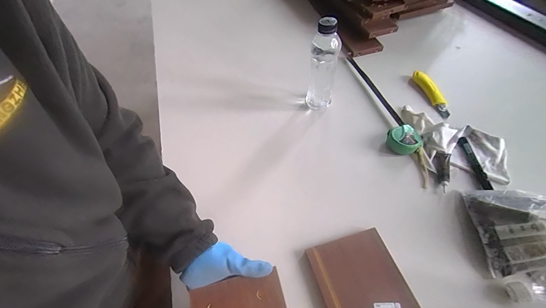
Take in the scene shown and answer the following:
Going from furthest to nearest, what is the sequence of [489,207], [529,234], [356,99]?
1. [356,99]
2. [489,207]
3. [529,234]

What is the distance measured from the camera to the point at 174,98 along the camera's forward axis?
83.3 centimetres

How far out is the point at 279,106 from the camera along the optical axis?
2.371ft

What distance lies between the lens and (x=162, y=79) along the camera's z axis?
34.60 inches

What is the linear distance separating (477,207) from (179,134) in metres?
0.687

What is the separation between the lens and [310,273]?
464 mm

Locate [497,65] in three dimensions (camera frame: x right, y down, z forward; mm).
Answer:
(751, -298, 910)

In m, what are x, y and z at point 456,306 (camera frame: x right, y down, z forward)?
(0.296, 0.248, 0.433)

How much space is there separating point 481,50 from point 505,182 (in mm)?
564

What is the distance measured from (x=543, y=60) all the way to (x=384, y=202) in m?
0.842

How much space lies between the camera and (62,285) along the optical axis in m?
0.187

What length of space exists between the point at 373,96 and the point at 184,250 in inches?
24.53

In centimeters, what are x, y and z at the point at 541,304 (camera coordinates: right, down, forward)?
(42.3, 23.8, 42.8)

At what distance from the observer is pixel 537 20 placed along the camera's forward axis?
95.2 cm

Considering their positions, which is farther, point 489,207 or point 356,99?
point 356,99

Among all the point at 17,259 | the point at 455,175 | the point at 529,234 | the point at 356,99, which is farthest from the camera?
the point at 356,99

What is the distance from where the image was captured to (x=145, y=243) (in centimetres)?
36.2

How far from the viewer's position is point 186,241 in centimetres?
36.6

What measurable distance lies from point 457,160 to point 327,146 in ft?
0.926

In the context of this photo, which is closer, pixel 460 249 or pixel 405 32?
pixel 460 249

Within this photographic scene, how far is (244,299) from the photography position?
1.263 feet

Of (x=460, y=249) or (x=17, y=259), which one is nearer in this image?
(x=17, y=259)

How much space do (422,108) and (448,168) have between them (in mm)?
203
